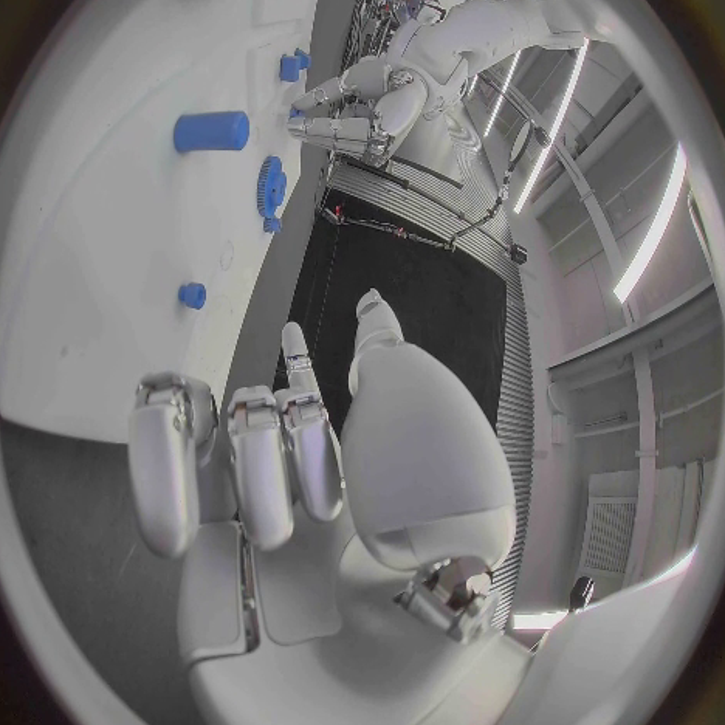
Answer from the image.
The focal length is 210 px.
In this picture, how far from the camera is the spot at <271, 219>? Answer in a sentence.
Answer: I'd estimate 236 mm.
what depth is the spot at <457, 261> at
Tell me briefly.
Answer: Estimated at 1213 mm.
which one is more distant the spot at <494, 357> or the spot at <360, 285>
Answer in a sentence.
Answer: The farther one is the spot at <494, 357>.
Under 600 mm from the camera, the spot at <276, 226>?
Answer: yep
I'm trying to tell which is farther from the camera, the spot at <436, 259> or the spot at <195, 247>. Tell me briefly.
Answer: The spot at <436, 259>, I'd say.
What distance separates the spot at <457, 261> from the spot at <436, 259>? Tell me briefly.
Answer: About 173 mm.
